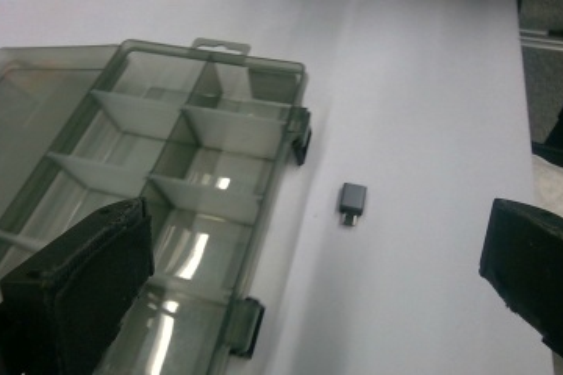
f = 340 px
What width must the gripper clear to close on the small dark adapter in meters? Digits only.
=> 0.015
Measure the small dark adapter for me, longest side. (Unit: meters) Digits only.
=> 0.025
